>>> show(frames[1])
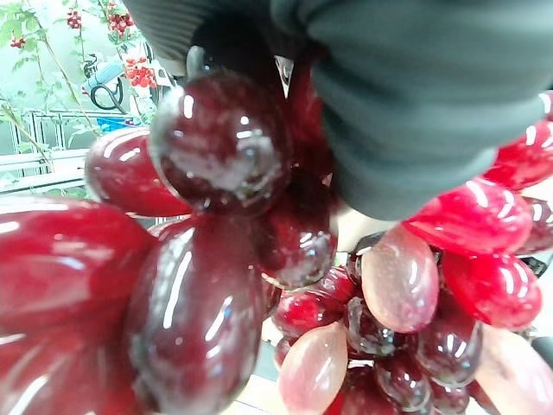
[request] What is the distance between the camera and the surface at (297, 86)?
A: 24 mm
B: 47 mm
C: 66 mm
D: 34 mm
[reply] C: 66 mm
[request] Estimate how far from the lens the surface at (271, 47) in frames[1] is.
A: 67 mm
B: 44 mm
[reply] A: 67 mm
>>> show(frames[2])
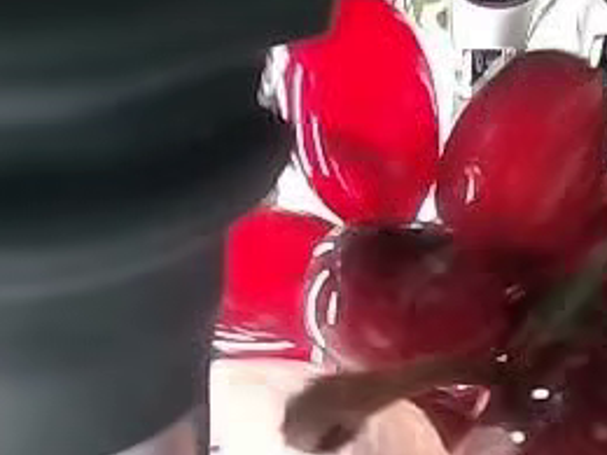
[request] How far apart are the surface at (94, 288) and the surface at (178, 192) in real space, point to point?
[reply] 10 mm
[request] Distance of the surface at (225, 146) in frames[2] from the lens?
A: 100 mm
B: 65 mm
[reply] B: 65 mm
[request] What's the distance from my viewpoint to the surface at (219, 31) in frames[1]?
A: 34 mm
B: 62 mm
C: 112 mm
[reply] B: 62 mm
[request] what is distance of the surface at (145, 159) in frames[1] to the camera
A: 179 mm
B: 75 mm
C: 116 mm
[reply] B: 75 mm
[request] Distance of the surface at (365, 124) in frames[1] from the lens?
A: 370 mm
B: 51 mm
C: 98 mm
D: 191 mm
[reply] B: 51 mm
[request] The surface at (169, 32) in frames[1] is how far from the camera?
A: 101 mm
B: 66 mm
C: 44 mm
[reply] B: 66 mm
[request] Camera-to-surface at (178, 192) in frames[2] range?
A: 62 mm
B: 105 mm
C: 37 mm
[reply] A: 62 mm
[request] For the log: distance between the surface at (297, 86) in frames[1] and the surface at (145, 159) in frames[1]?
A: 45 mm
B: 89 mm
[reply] A: 45 mm
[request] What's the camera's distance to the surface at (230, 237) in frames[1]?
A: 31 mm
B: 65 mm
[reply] B: 65 mm
